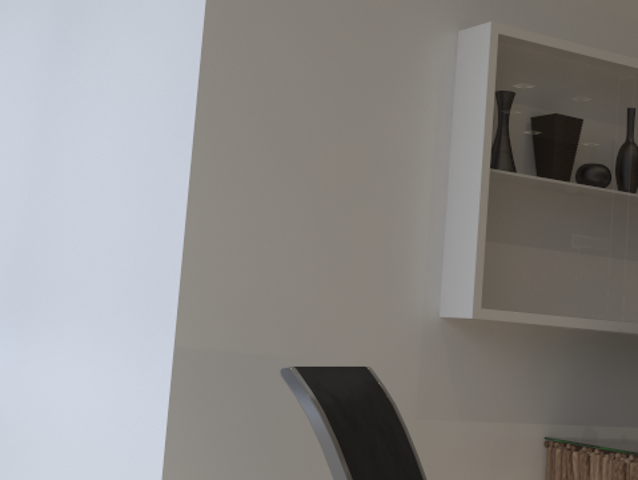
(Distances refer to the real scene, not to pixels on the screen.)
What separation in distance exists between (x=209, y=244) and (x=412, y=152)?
2.48 feet

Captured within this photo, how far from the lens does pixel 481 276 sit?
3.60 m

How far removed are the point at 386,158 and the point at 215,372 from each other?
86 centimetres

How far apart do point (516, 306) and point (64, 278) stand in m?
1.58

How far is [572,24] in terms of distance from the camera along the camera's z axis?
4.04m

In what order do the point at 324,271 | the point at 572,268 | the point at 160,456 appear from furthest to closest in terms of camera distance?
1. the point at 572,268
2. the point at 324,271
3. the point at 160,456

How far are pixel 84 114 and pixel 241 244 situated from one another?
1.09 metres

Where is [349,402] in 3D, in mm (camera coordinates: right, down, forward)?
(75, 396, 2908)

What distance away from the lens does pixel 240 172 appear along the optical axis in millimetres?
3385

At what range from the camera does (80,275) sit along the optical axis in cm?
401

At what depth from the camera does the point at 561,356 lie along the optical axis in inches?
156

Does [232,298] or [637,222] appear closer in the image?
[232,298]

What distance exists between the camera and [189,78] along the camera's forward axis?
11.1 ft

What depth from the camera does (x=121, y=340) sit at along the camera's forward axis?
361 cm

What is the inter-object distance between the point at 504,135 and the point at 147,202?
112cm

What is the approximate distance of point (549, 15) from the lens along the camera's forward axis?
3.99m

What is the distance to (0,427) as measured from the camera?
4.61 metres

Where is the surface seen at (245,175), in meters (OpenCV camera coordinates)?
(-0.21, -0.19, 3.39)

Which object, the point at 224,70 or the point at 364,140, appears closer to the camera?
the point at 224,70

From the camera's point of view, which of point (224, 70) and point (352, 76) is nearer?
point (224, 70)

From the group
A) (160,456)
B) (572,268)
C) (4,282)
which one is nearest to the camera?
(160,456)

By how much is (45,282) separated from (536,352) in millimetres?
1777

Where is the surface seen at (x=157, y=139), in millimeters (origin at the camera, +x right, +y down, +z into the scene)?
(-483, -302, 3542)
